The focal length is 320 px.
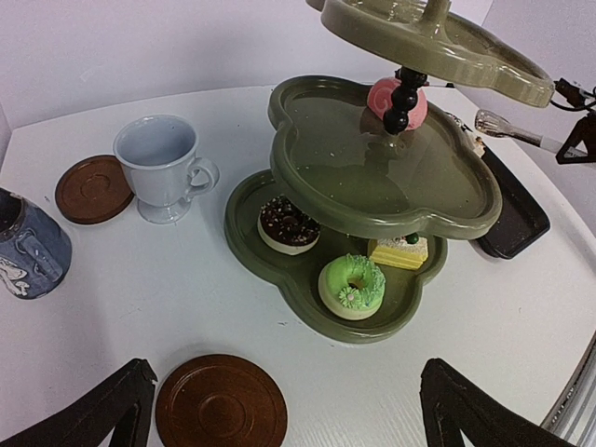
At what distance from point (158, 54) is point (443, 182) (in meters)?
0.48

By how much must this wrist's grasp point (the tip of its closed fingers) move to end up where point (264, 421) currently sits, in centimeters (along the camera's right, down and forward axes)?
(-2.0, 11.6, 13.3)

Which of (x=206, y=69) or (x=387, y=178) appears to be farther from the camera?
(x=206, y=69)

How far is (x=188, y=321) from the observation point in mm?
277

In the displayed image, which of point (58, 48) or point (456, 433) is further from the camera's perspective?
point (58, 48)

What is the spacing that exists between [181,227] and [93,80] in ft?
1.09

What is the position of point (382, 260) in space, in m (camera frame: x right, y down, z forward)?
(0.106, 0.047, 0.346)

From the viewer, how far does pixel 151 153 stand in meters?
0.32

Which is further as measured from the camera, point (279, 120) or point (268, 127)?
point (268, 127)

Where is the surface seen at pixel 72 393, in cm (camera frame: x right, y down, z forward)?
(-19.2, 15.5, 20.5)

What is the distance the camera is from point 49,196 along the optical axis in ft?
1.07

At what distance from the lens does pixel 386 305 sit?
316mm

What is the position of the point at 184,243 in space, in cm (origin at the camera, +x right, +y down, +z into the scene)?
(-11.2, 2.7, 33.0)

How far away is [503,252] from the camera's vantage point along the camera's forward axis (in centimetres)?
39.1

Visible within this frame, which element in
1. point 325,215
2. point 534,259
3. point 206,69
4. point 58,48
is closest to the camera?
point 325,215

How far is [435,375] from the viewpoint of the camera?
0.08 metres

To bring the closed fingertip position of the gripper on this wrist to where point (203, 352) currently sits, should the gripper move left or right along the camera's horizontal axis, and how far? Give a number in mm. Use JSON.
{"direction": "left", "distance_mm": 76}

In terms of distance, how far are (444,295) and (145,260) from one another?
347 millimetres

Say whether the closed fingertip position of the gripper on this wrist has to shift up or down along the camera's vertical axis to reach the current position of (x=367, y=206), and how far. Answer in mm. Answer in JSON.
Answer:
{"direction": "up", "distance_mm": 61}

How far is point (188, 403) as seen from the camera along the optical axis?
0.728 ft

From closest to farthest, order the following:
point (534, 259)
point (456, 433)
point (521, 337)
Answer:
point (456, 433) → point (521, 337) → point (534, 259)

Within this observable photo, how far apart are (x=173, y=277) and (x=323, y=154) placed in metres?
0.19

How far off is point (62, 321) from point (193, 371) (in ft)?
0.47

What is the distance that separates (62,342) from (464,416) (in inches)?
12.43

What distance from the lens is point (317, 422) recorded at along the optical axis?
238 mm

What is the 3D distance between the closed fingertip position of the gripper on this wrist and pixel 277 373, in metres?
0.19

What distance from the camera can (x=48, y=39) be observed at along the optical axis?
1.102 feet
